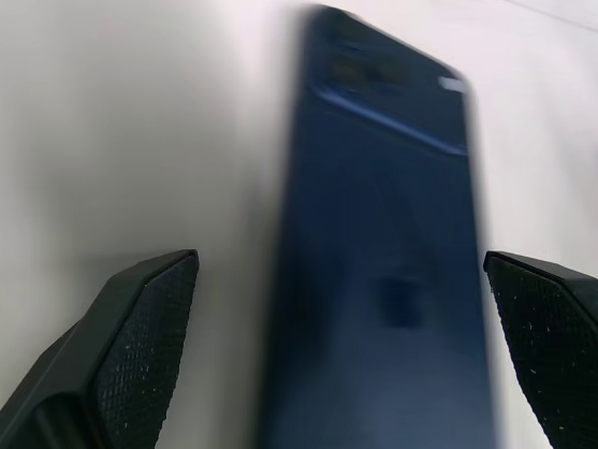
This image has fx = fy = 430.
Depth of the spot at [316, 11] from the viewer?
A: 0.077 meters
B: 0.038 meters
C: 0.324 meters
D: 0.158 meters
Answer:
D
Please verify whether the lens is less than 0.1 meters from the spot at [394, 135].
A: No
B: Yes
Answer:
A
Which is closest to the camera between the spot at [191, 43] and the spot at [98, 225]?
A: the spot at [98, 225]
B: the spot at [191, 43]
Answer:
A
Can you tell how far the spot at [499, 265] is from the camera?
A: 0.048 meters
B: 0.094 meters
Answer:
B
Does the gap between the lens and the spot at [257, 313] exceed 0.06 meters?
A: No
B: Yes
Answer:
B
